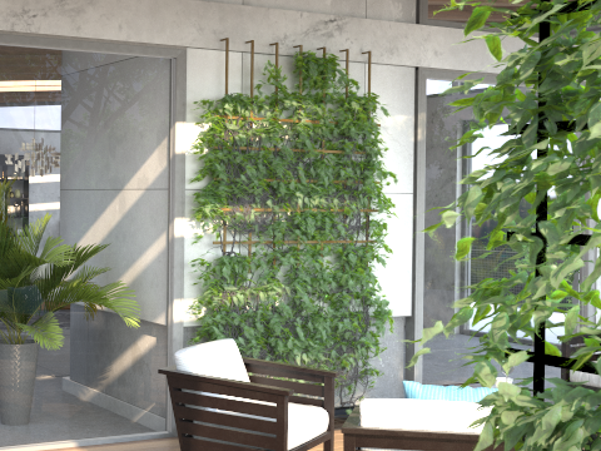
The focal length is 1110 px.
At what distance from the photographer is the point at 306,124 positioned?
25.8ft

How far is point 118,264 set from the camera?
24.0 ft

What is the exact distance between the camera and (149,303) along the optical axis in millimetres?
7439

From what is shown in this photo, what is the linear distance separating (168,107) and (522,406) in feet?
18.3

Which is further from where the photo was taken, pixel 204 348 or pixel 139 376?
pixel 139 376

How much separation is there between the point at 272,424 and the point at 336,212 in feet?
7.98

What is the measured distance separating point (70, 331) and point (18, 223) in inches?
31.1

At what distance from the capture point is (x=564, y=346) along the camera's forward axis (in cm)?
882

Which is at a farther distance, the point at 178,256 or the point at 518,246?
the point at 178,256

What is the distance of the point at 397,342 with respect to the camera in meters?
8.66

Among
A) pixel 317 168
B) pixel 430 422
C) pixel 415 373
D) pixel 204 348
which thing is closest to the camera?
pixel 430 422

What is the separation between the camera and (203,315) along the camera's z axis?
7.64 m

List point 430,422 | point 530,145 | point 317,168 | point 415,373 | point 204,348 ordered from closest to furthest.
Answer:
point 530,145 < point 430,422 < point 204,348 < point 317,168 < point 415,373

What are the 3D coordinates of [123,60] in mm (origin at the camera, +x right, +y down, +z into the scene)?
(-1175, -1093, 7286)

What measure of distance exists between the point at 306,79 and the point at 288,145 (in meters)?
0.49

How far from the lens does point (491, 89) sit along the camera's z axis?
6.95ft

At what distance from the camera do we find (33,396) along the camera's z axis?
7005 millimetres

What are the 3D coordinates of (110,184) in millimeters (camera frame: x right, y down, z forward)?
(-1253, -269, 7259)

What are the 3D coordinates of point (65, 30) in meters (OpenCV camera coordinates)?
(-1.50, -1.25, 7.00)

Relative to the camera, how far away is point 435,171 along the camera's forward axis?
8.76 metres

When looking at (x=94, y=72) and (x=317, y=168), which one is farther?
(x=317, y=168)

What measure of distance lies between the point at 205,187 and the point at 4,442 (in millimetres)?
2110

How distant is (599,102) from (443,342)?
22.7 feet
